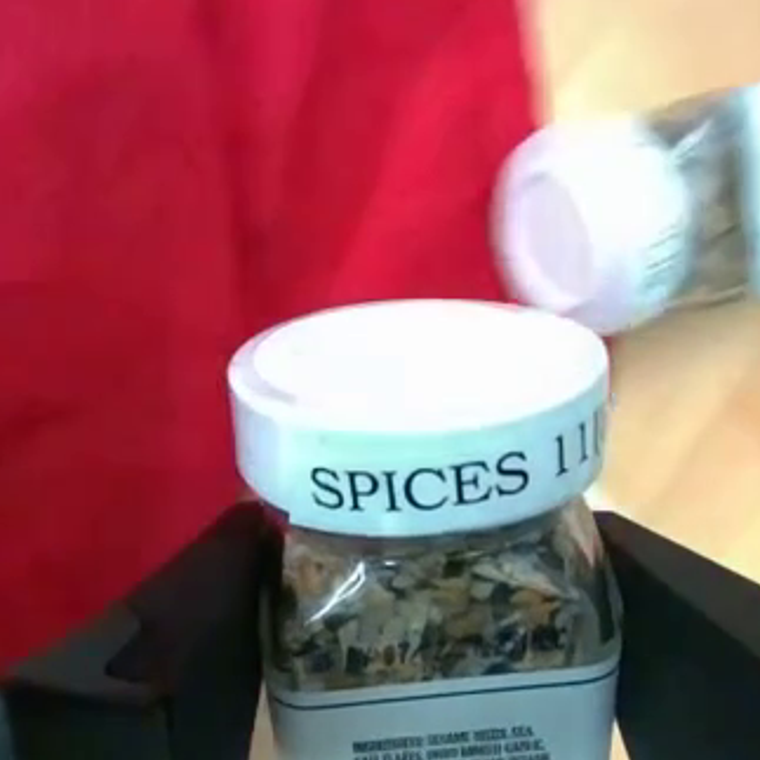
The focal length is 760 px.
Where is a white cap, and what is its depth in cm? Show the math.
Pixel: (420, 403)
Edges: (234, 418), (603, 418)
Size in pixels = 603 − 234 = 369 px
True size ≈ 4.1 cm
Distance from the camera = focal length × true size / size in pixels = 760 × 4.1 / 369 = 8.4 cm
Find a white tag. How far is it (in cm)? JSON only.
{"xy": [467, 751], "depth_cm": 8.7}
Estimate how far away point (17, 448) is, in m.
0.130
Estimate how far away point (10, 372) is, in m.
0.125
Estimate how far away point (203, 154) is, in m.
0.138
